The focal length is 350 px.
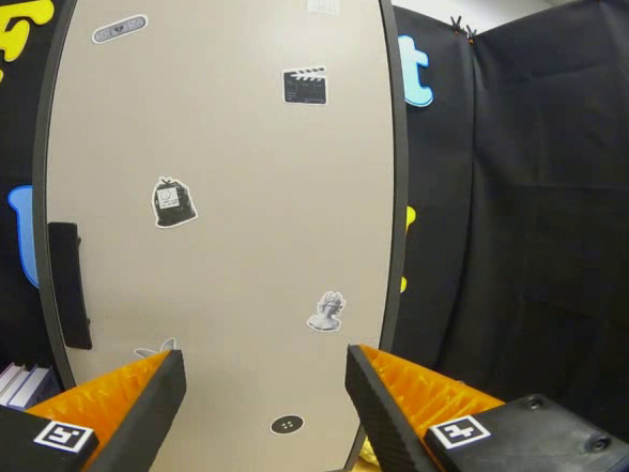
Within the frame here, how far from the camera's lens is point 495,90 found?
0.928m

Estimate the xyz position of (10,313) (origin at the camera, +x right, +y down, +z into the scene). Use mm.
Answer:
(-755, 256, 623)

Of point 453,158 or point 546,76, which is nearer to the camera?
point 546,76

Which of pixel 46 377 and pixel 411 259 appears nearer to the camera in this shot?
pixel 46 377

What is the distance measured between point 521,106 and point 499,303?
69.2 centimetres

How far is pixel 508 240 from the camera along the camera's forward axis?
3.190ft

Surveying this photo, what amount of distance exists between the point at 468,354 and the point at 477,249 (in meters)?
0.423

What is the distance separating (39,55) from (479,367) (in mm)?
1730

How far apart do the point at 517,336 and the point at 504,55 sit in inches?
39.20

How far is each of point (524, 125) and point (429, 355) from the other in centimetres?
92.8

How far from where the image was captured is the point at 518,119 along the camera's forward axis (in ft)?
2.883

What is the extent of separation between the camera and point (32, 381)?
34.0cm

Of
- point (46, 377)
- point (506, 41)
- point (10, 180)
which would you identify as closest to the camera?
point (46, 377)

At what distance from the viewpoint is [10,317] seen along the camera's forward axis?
0.622 m

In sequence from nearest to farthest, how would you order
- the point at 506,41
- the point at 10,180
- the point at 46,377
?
the point at 46,377
the point at 10,180
the point at 506,41

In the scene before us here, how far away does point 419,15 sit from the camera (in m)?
0.948

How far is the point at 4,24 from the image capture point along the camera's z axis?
49.9 centimetres

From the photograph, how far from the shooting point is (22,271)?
641mm

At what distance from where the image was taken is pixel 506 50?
0.841 metres

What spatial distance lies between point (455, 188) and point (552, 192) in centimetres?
33.8

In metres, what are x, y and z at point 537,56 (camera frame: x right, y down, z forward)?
(0.690, -0.569, 0.746)

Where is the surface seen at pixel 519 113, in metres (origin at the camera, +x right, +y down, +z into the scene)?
(0.637, -0.395, 0.872)
